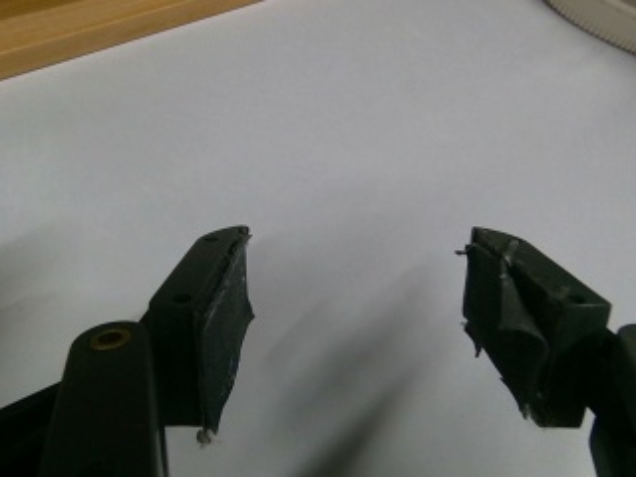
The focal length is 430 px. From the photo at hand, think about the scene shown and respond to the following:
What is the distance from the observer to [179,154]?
0.150 m

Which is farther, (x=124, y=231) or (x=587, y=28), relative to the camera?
(x=587, y=28)

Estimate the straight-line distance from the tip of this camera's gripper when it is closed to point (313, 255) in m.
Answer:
0.026

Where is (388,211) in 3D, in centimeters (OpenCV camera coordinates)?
(2.4, -0.9, 14.8)

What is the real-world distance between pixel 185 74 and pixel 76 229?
79 mm

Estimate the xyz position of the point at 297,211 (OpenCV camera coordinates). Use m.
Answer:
(-0.007, -0.009, 0.143)

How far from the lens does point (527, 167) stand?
17.0 cm

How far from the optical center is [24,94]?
156 millimetres

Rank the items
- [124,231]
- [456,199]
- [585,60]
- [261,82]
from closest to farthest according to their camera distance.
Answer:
1. [124,231]
2. [456,199]
3. [261,82]
4. [585,60]

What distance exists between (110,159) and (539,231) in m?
0.151

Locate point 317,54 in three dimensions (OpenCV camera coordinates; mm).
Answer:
(0, -82, 190)

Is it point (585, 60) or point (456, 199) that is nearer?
point (456, 199)

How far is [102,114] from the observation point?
0.155m

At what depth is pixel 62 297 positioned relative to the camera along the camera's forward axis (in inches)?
4.64

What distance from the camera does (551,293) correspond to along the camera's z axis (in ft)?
0.233

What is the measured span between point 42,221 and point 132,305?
4.1cm

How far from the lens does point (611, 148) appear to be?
0.183 metres

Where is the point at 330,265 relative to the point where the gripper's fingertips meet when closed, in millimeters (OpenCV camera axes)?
(-7, 2, 22)

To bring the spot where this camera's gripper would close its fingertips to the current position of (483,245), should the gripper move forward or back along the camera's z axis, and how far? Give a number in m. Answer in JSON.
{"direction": "back", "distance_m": 0.024}

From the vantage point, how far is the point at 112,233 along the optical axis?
13.0 cm

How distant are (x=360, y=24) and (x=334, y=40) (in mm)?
20

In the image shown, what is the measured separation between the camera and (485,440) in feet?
0.367

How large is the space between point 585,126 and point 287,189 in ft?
0.456

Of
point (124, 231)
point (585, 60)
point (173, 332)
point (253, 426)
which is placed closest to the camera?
point (173, 332)

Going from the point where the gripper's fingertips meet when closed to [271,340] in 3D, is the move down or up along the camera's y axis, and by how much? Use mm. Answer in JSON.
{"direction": "down", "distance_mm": 22}

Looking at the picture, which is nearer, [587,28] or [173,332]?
[173,332]

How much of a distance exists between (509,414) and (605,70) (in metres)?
0.190
